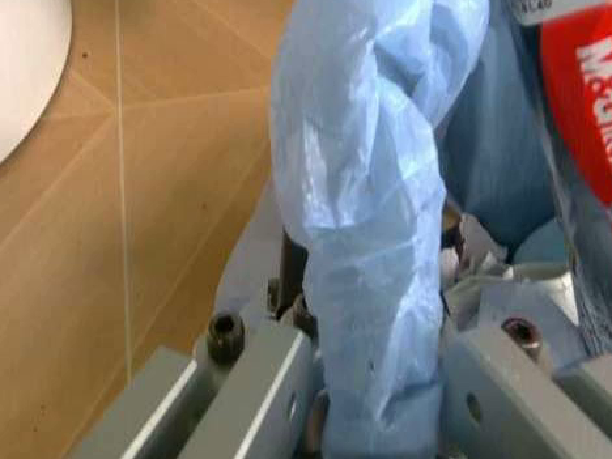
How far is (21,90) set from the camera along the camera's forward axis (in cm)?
38.8

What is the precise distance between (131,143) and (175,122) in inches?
1.88

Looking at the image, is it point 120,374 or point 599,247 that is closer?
point 599,247

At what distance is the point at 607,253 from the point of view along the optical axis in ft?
0.34

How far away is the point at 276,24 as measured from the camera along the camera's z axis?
51.2 centimetres

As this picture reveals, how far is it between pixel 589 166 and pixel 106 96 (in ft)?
1.51

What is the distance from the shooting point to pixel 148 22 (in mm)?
485

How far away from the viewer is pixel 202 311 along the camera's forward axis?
393mm

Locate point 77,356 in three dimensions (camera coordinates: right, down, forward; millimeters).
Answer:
(-195, 81, 366)

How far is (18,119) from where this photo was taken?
1.302 feet

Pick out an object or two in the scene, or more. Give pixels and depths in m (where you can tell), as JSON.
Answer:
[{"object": "red-and-white wrapped tube", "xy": [606, 110], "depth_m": 0.085}, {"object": "light-blue bag", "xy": [370, 135]}]

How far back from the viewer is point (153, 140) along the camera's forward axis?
439mm

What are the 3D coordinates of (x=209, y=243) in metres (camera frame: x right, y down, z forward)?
(-0.093, 0.010, 0.413)

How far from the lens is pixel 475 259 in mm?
195

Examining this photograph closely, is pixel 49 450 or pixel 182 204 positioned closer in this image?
pixel 49 450

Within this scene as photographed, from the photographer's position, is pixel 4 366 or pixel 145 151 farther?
pixel 145 151

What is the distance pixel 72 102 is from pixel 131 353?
0.21m

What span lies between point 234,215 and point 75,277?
0.492 feet
